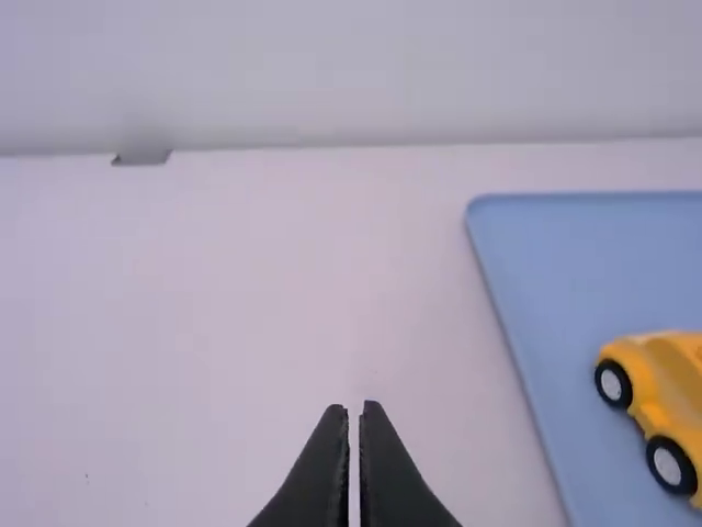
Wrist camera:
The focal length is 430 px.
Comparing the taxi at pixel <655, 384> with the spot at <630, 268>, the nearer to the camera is the taxi at pixel <655, 384>.
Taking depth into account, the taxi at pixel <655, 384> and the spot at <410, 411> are 13.4 centimetres apart.
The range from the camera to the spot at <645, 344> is 24.1 centimetres.
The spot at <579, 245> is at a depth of 37.3 centimetres.
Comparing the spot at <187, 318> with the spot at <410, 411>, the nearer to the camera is the spot at <410, 411>.
